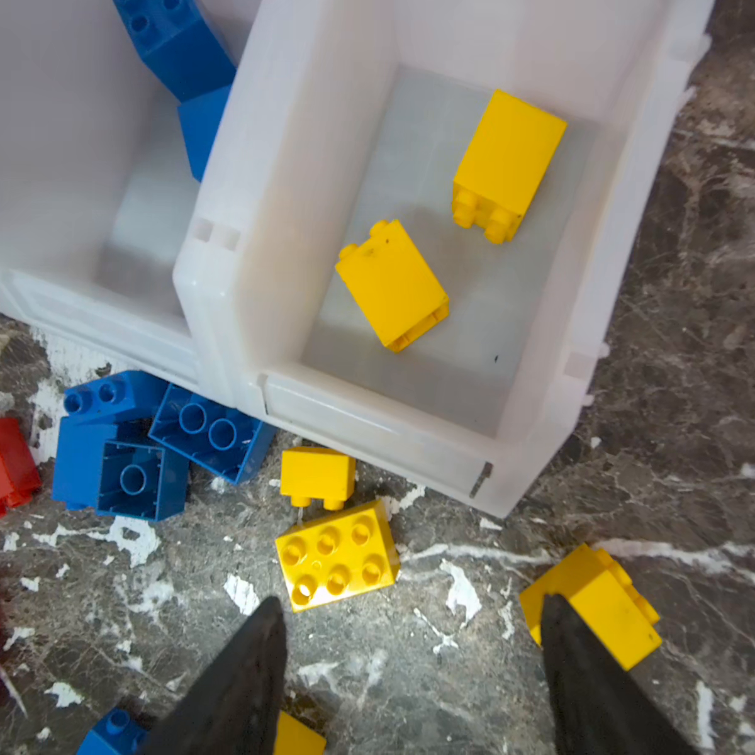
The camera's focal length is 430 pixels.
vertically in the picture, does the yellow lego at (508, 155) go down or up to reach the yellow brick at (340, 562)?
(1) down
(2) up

1

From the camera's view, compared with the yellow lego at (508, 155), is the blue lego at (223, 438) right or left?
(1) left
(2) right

1

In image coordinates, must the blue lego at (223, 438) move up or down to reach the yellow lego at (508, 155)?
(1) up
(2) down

1

